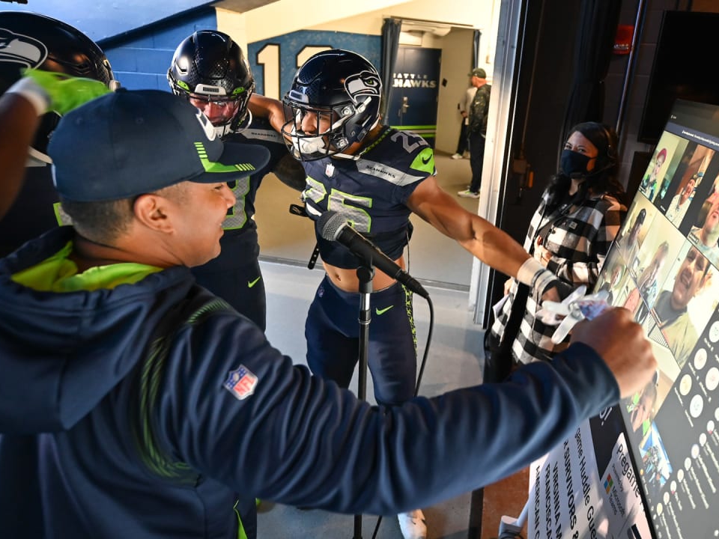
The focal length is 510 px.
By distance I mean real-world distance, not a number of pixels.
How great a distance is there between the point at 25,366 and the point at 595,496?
109 cm

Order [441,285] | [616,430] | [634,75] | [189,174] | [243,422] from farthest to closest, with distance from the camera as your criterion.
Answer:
[441,285]
[634,75]
[616,430]
[189,174]
[243,422]

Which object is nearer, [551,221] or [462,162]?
[551,221]

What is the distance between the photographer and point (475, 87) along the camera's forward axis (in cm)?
922

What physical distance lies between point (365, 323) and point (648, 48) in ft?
9.08

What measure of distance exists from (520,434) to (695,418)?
0.28 m

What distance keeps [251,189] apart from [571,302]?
1.73m

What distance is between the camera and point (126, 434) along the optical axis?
0.82 m

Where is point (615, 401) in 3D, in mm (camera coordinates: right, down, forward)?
(403, 208, 773)

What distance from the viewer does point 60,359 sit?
75 centimetres

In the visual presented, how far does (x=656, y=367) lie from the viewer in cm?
83

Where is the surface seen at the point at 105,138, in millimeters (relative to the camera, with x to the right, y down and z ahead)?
(-415, -215, 855)

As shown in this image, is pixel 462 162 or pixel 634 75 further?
pixel 462 162

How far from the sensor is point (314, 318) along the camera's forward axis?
2.33 meters

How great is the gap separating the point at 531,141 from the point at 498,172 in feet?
1.03

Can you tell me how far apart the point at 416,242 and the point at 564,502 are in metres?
4.67

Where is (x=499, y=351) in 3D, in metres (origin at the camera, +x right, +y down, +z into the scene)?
(0.78, 0.46, 2.78)

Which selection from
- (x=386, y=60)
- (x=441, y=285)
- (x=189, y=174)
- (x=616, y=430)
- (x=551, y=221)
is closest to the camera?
(x=189, y=174)

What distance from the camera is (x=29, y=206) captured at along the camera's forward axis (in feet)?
5.06

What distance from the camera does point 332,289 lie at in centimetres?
226

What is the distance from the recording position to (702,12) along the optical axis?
2658 millimetres

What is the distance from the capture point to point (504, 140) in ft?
11.1

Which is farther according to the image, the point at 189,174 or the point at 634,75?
the point at 634,75
